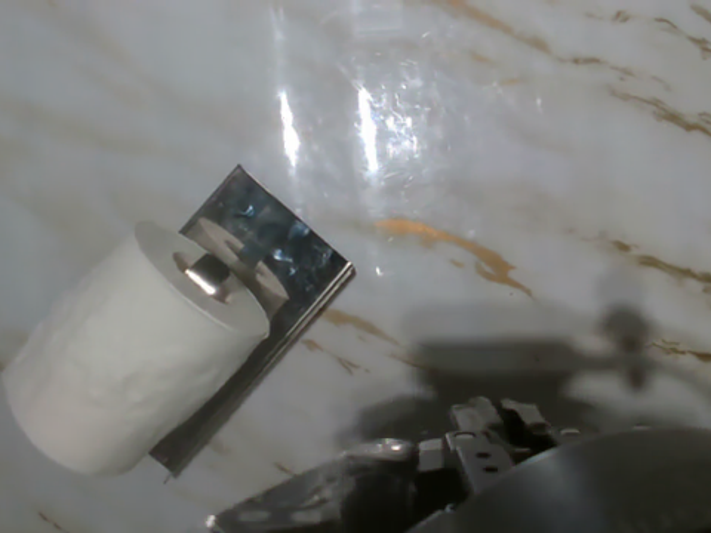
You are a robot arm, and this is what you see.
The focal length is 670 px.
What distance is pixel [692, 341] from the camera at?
17 inches
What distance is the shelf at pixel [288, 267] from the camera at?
17 inches
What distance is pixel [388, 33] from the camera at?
17 inches
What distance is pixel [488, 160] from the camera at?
17 inches
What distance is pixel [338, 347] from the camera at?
17 inches
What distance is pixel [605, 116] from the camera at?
16 inches
